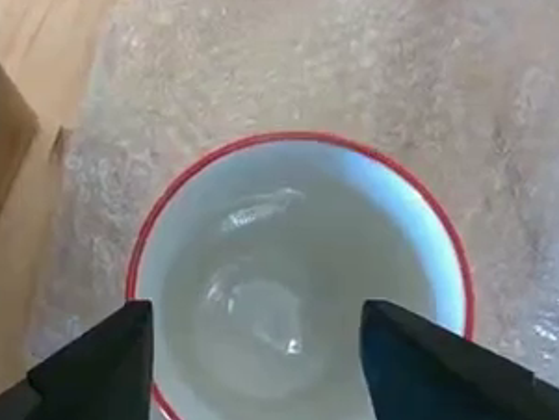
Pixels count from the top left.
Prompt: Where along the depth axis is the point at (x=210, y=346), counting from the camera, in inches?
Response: Approximately 8.8 in.

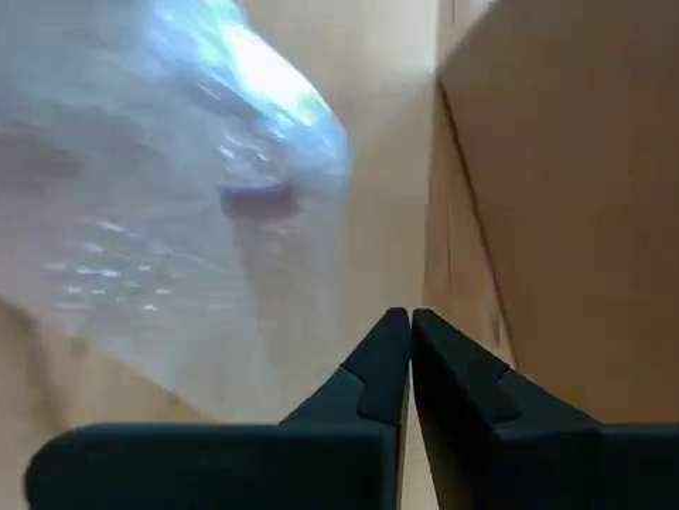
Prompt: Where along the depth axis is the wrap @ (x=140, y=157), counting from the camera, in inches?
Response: Approximately 7.1 in.

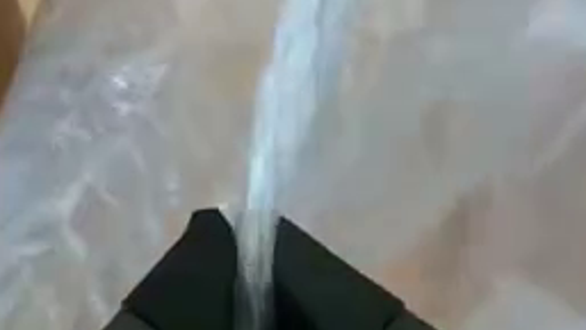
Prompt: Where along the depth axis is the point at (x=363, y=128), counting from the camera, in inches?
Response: Approximately 15.5 in.

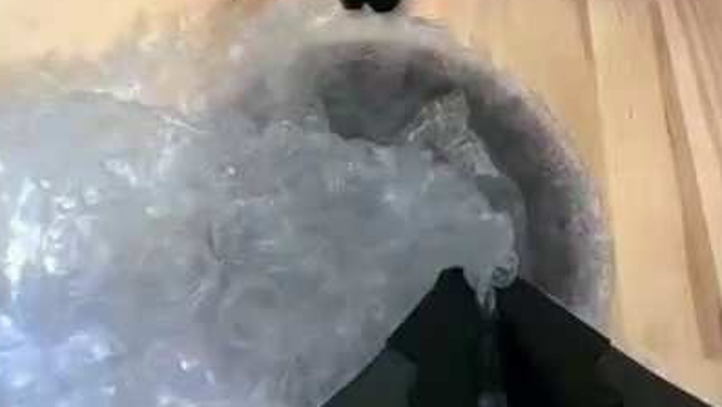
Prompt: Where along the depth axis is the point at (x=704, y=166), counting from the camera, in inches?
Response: Approximately 10.8 in.

